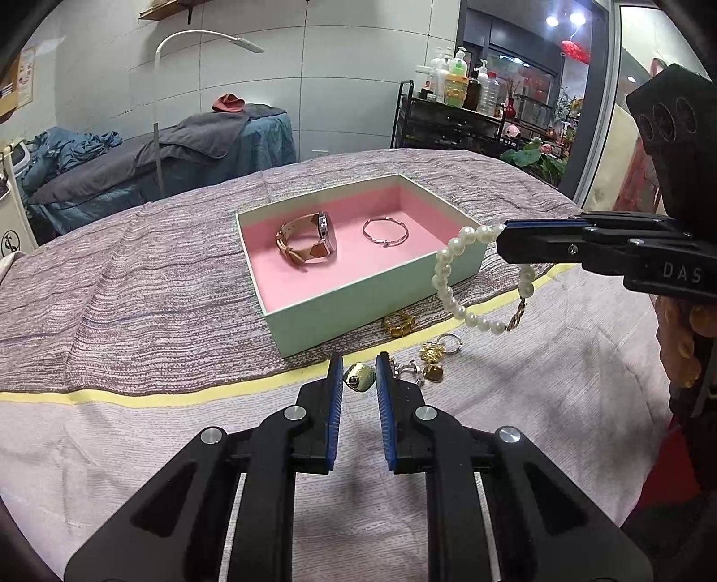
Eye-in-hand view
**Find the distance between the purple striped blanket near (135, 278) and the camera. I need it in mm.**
235

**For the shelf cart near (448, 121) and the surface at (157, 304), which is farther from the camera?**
shelf cart near (448, 121)

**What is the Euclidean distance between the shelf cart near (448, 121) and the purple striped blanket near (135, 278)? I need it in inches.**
37.8

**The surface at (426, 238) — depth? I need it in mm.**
297

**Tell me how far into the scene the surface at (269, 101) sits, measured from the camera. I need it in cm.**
113.3

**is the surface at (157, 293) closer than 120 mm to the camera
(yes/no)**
No

